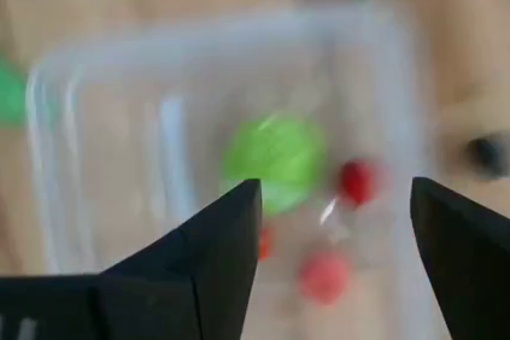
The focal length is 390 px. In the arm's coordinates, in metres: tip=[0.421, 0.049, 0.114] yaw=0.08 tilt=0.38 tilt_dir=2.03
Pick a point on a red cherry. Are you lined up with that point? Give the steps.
Red cherry: pixel (359, 170)
Where the gripper would land: (350, 159)
Error right in the picture ≈ 0.006 m
Error up in the picture ≈ -0.005 m
Picture right, in the arm's axes = (cos(yaw), sin(yaw)) = (cos(0.08), sin(0.08)) = (0.997, 0.080)
Picture up, in the arm's axes = (-sin(yaw), cos(yaw)) = (-0.080, 0.997)
Move = error right · picture right + error up · picture up = 0.006 · (0.997, 0.080) + (-0.005) · (-0.080, 0.997) = (0.006, -0.005) m
Target = tip + move = (0.421, 0.049) + (0.006, -0.005) = (0.427, 0.044) m
Distance to move = √(0.006² + (-0.005)²) = 0.008 m
Lined up (within 0.02 m)? 0.008 < 0.02, so yes
